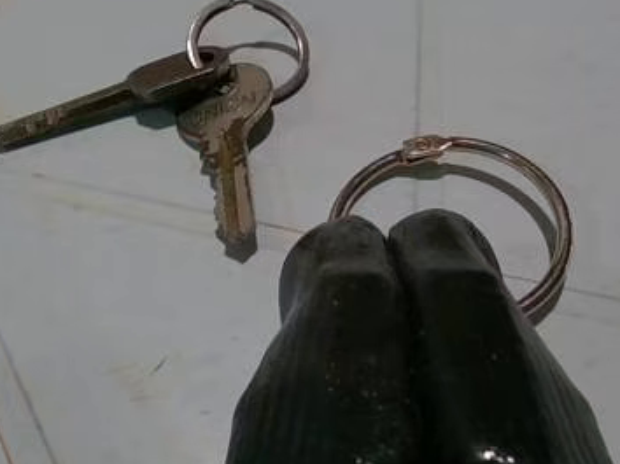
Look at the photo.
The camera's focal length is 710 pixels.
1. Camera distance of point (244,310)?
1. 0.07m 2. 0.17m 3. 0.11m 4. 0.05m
3.
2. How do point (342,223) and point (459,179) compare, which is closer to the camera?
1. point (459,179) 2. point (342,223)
2.
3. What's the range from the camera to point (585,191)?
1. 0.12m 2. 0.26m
1.
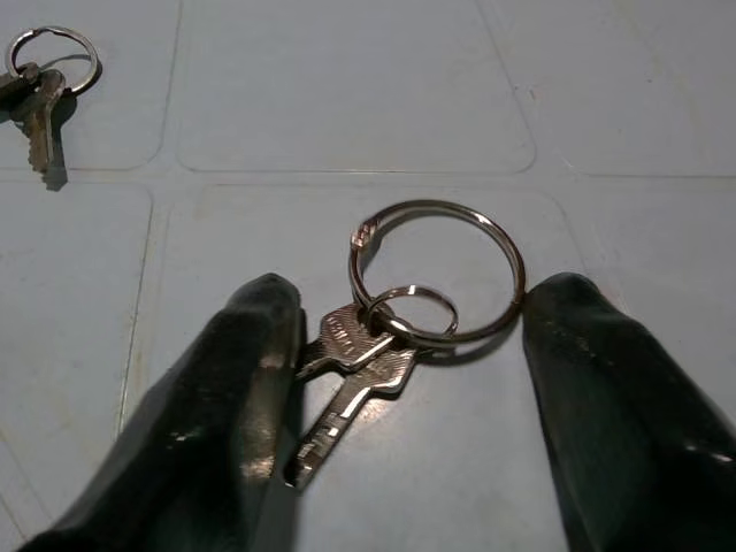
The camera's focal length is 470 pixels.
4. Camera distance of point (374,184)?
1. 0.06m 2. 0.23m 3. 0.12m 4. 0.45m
3.
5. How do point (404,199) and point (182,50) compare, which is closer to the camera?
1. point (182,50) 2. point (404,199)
2.
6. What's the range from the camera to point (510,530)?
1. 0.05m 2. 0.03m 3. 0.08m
3.
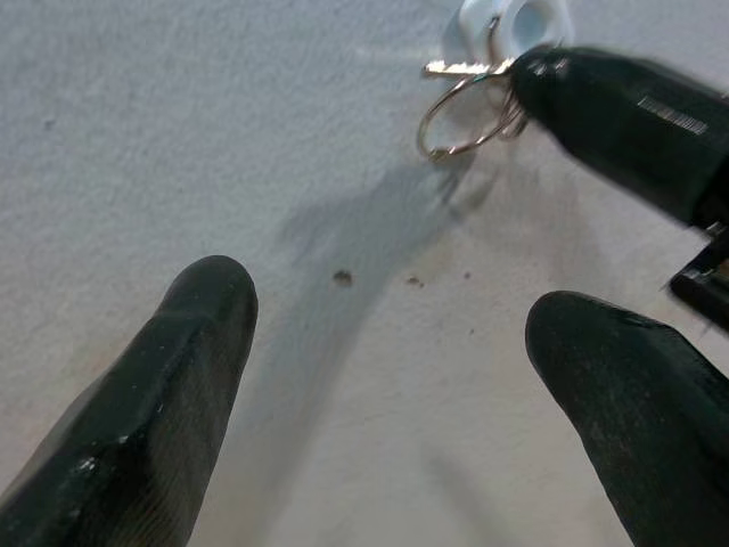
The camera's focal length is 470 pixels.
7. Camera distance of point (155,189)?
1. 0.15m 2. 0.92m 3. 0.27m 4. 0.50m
1.
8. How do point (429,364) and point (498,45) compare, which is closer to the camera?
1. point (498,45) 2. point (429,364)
1.
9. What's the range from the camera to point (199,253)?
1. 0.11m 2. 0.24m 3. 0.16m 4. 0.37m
3.
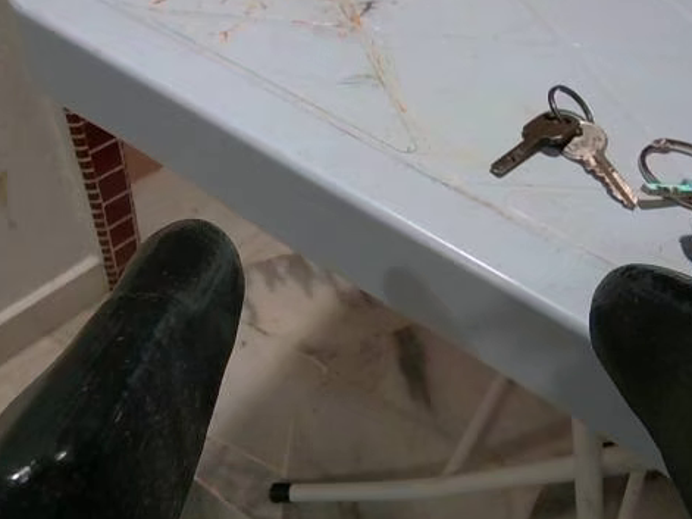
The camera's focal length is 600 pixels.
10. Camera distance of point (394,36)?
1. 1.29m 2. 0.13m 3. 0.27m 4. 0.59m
3.
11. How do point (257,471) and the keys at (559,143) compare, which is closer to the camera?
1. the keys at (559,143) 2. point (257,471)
1.
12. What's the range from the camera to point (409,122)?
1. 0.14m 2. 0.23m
2.
